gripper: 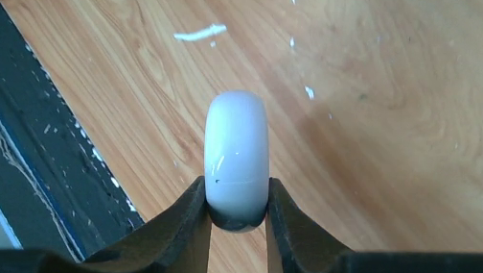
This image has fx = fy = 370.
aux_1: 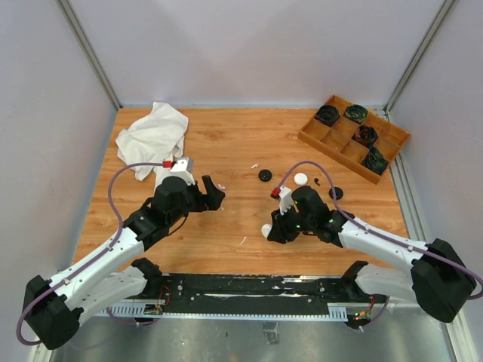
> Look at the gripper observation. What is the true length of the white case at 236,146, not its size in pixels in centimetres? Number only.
4.5
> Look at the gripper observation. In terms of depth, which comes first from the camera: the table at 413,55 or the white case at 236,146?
white case
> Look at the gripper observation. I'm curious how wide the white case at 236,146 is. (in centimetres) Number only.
2.0
